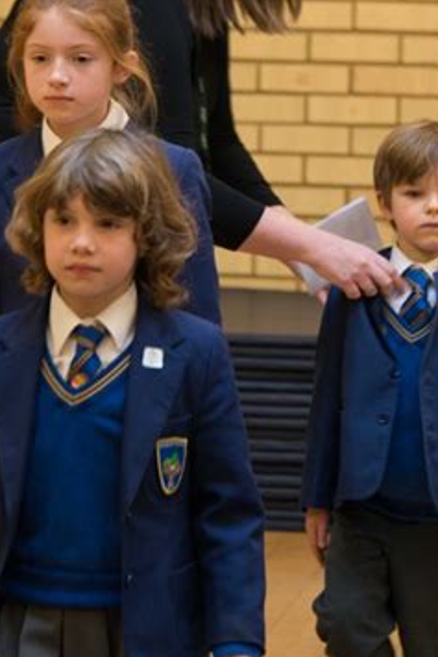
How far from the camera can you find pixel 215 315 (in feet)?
19.2

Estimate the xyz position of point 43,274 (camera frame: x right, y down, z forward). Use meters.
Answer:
(-0.28, -0.08, 5.28)

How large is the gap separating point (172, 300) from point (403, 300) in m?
1.38

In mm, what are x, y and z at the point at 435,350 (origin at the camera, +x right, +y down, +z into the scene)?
(421, 43, 6507)

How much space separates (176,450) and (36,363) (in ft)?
0.84

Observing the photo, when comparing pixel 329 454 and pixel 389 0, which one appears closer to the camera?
pixel 329 454

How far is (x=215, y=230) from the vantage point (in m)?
6.38

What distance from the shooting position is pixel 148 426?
509 centimetres

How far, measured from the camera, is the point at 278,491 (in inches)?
410

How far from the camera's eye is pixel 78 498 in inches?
203

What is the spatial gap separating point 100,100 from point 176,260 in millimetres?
537

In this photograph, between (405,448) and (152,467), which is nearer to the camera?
(152,467)

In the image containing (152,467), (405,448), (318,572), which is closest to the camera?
(152,467)

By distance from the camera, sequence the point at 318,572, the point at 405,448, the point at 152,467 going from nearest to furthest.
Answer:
1. the point at 152,467
2. the point at 405,448
3. the point at 318,572

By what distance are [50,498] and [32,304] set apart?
0.34 metres

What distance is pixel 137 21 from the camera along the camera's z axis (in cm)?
610

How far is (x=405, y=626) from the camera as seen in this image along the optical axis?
654 cm

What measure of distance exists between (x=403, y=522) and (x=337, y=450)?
214 millimetres

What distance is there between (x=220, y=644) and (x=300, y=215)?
6.08 meters

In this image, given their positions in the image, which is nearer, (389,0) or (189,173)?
(189,173)

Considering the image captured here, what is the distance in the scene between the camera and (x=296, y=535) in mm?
10361

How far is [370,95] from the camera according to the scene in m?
11.1

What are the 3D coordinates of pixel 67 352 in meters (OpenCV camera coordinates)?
(-0.24, 0.04, 5.20)
